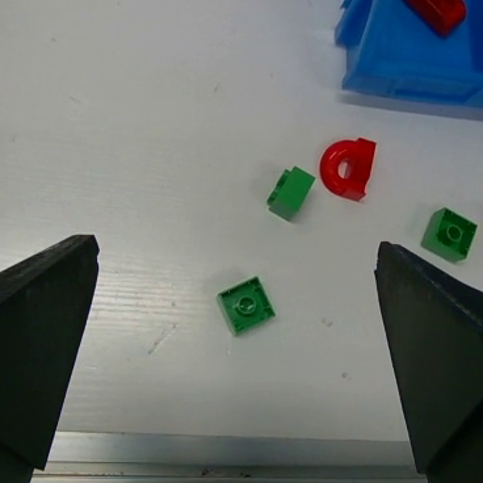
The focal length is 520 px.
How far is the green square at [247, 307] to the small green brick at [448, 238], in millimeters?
170 millimeters.
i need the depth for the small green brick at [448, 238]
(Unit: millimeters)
410 millimeters.
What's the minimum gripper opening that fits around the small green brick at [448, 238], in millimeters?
38 millimeters.
